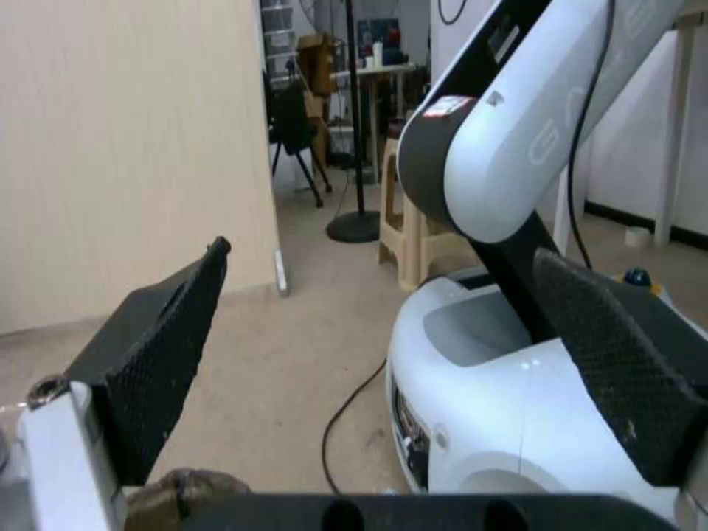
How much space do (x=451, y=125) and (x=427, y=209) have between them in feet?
0.346

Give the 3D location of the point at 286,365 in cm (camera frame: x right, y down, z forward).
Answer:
(-19.4, 21.4, 101.5)

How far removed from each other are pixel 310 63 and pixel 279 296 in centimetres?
334.9

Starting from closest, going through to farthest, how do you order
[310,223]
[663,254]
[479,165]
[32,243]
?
[479,165]
[32,243]
[663,254]
[310,223]

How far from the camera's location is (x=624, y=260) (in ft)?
4.508

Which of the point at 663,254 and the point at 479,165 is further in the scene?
the point at 663,254

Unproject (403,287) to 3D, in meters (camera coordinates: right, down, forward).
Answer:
(0.184, 0.065, 1.363)

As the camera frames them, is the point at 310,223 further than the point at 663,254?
Yes

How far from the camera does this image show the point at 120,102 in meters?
1.210

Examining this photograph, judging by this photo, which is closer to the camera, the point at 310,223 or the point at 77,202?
the point at 77,202

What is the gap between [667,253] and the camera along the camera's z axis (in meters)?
1.389

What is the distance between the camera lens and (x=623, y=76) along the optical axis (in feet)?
1.387

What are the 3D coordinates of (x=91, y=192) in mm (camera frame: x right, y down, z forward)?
(-925, -190, 1244)

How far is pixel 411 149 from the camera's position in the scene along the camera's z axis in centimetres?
54.0

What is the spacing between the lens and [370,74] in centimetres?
274.0

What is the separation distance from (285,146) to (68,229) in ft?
4.211

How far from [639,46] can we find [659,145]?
140.8 centimetres

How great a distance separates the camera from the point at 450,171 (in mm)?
440

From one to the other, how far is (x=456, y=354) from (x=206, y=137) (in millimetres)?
1091

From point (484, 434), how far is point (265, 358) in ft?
2.417

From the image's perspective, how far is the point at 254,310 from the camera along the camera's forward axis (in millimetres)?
1303

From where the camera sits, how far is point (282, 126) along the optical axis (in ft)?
7.458

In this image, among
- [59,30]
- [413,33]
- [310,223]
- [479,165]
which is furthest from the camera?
[413,33]
